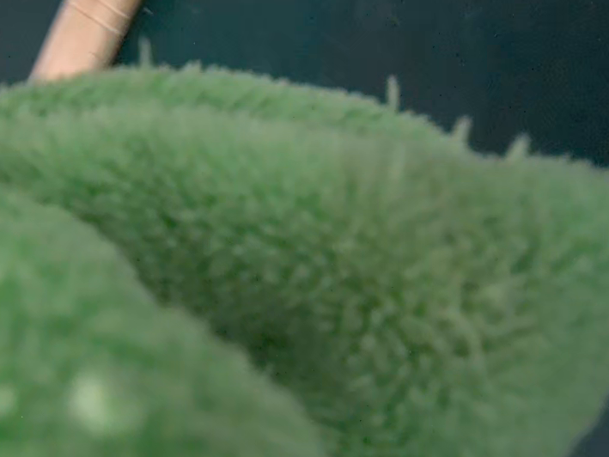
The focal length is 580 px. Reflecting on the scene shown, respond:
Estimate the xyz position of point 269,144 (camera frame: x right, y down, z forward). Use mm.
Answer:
(-4, -8, 68)

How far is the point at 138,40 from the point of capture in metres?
0.230

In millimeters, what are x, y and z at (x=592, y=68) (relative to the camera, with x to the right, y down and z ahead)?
(73, -38, 192)

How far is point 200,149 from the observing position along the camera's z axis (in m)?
0.065

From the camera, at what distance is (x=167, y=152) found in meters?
0.064

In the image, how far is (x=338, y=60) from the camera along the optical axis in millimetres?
210

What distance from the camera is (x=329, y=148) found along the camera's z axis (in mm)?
70

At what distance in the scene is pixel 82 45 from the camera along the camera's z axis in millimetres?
214

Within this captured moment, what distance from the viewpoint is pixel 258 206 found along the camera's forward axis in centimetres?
6.5

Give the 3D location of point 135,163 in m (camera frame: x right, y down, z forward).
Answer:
(-0.019, -0.007, 0.063)

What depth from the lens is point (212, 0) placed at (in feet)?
0.732

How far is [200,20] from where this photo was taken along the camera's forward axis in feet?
0.736
